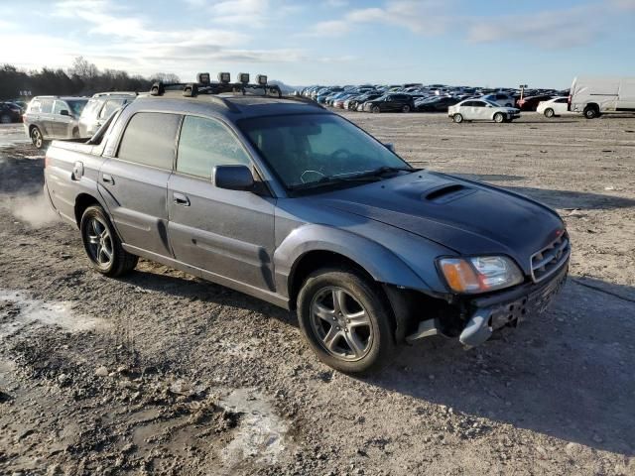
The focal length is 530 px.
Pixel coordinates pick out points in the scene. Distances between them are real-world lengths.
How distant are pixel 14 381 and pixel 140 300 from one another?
1.42m

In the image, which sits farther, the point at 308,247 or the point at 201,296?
the point at 201,296

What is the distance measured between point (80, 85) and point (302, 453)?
261 feet

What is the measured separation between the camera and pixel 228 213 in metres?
3.89

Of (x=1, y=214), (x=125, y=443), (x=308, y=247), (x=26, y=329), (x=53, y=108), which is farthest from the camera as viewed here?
(x=53, y=108)

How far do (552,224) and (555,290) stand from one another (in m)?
0.46

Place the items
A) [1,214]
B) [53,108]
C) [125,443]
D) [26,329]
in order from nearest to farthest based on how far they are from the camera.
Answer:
[125,443], [26,329], [1,214], [53,108]

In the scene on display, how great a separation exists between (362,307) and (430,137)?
18634mm

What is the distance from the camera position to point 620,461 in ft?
8.82

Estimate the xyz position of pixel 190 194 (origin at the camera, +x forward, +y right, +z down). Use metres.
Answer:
(4.14, -0.98, -0.33)

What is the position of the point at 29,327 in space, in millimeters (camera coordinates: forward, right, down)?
(4324, -2332, 726)

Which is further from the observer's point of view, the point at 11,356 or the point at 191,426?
the point at 11,356

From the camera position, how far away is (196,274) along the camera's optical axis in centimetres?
438

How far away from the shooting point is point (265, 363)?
12.2 ft

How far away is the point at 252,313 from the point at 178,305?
28.2 inches

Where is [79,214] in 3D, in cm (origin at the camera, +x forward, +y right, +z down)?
(556, -247, -24)

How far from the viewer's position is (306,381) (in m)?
3.50

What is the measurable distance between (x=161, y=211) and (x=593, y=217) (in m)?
5.80

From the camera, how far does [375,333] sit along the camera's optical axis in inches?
128

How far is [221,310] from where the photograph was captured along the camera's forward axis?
15.0ft

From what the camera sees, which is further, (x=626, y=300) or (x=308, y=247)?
(x=626, y=300)

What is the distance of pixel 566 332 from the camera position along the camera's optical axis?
4.00 metres

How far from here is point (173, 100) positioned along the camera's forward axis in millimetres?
4590
